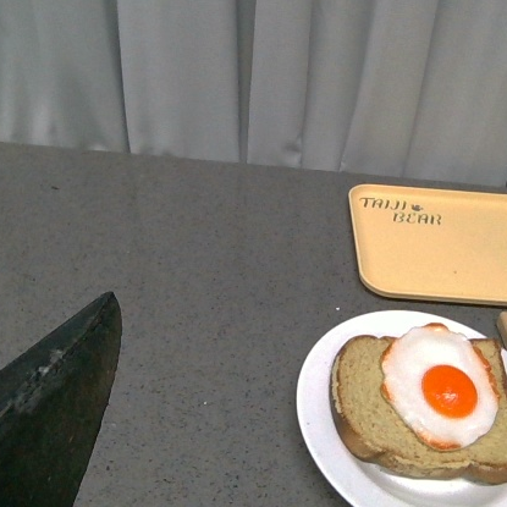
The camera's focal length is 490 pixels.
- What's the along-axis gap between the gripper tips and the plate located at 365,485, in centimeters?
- Approximately 11.2 centimeters.
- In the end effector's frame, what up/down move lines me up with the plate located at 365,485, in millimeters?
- 247 millimeters down.
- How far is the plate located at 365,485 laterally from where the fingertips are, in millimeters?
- 49 millimeters to the right.
